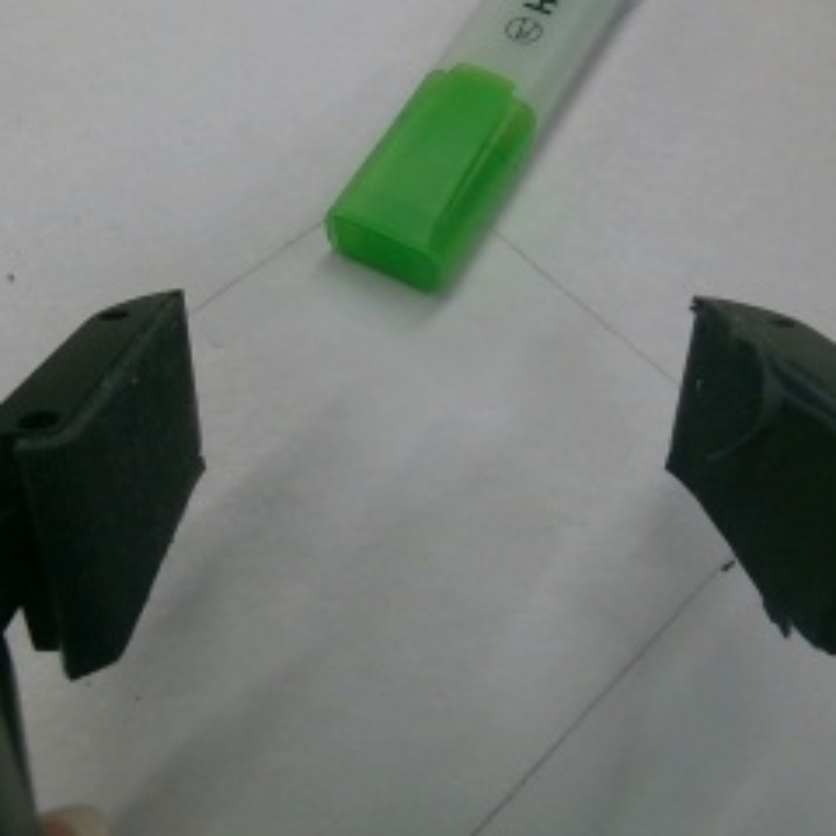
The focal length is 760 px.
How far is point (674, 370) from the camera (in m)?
0.133
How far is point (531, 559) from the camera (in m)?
0.119
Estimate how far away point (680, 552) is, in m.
0.119
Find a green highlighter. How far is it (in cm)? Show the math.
Pixel: (416, 207)
Opposite edges: (423, 87), (525, 155)
Span in the image = √((525 - 423)² + (155 - 87)²) = 123 px
Physical span ≈ 2.3 cm
Distance from the camera = focal length · physical span / span in the image = 760 · 2.3 / 123 = 14.2 cm
